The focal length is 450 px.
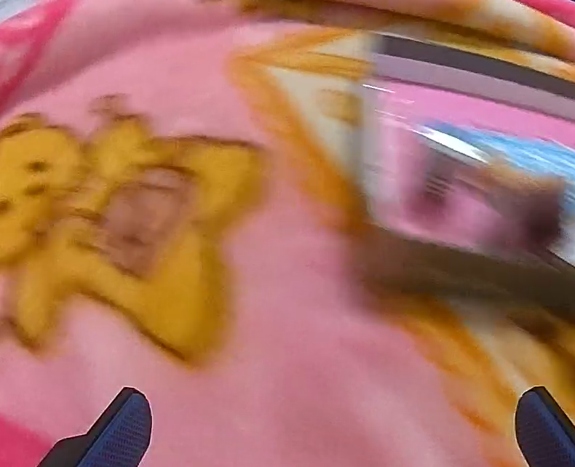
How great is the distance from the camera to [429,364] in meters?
0.183

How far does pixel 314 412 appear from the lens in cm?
16.5

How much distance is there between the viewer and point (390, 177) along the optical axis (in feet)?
0.889

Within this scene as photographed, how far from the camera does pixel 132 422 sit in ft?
0.326

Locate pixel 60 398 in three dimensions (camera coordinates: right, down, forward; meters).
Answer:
(-0.100, 0.068, 0.166)

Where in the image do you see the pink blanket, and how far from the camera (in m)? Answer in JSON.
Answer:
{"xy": [201, 405], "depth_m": 0.160}

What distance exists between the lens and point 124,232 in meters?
0.227

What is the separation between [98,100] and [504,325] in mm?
315

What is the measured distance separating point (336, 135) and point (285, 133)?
0.034 m

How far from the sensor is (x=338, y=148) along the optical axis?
288mm

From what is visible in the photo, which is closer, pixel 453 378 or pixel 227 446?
pixel 227 446

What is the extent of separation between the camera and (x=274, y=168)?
0.271 m

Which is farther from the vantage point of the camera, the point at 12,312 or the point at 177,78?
the point at 177,78

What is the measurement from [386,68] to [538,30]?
0.770ft

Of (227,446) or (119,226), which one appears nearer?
(227,446)

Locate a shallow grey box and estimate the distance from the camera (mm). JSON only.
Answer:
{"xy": [543, 285], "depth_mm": 193}

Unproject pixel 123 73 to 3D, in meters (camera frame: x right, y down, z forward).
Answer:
(-0.136, -0.132, 0.335)

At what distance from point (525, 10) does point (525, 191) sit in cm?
34.6

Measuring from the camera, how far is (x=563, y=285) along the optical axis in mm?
190
